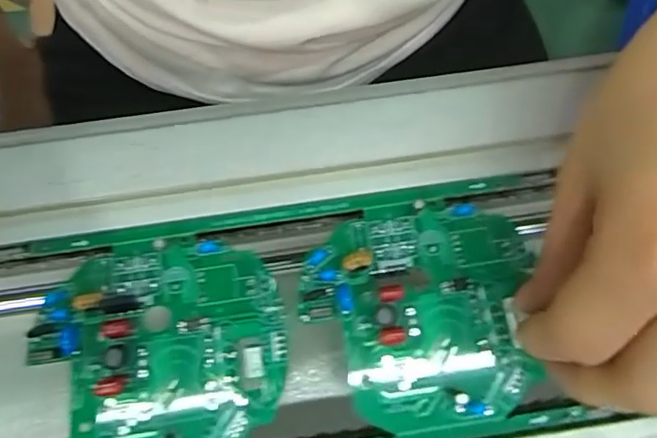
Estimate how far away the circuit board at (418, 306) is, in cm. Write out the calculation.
Edges: (300, 272), (529, 272)
True size ≈ 9.0 cm
Size in the image = 529 − 300 = 229 px
Focal length ≈ 520 px
Depth = focal length × true size ÷ size in the image = 520 × 9.0 ÷ 229 = 20.4 cm
